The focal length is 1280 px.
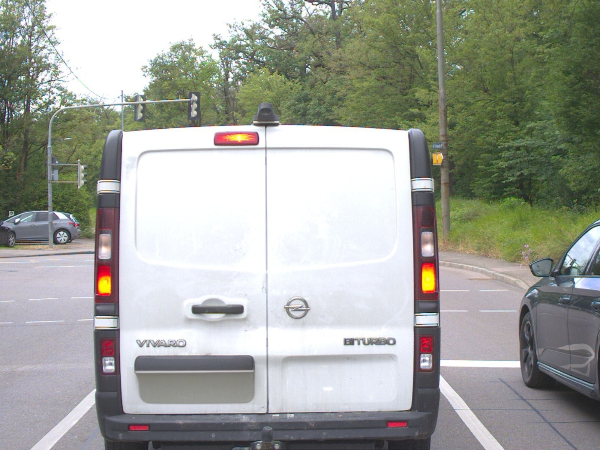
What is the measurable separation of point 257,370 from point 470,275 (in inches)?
818

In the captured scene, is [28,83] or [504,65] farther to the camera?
[28,83]

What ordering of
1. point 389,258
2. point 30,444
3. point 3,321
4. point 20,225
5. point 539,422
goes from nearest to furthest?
point 389,258
point 30,444
point 539,422
point 3,321
point 20,225

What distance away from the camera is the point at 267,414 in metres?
6.54

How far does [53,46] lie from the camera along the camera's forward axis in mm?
67953

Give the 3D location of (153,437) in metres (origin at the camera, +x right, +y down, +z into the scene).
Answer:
(-0.73, 1.06, 6.48)

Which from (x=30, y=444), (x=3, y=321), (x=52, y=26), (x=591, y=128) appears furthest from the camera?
(x=52, y=26)

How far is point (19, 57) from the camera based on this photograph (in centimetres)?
6835

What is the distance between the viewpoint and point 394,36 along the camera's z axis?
6852 centimetres

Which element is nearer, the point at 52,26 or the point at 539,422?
the point at 539,422

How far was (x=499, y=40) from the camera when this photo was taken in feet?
142

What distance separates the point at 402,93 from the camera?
69.0 meters

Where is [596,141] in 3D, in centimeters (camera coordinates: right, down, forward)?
(884, -247, 3821)

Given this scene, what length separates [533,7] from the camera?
4381cm

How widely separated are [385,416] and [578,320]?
2.88m

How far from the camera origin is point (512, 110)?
43755mm

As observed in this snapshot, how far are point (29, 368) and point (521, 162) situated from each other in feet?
103

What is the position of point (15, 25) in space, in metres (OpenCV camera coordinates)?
(-15.09, -10.51, 68.08)

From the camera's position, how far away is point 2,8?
2798 inches

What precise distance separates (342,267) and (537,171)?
118ft

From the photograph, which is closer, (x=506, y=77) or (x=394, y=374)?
(x=394, y=374)

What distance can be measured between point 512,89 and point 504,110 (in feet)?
3.83

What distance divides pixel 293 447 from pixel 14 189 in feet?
212
